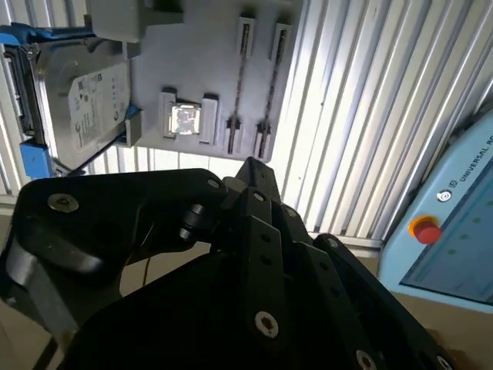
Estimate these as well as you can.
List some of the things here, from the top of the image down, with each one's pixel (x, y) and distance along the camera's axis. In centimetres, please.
blue plastic holder: [15, 34], 17.5 cm
silver hard drive: [81, 87], 24.1 cm
silver CPU chip: [185, 118], 34.7 cm
blue plastic holder: [36, 159], 21.8 cm

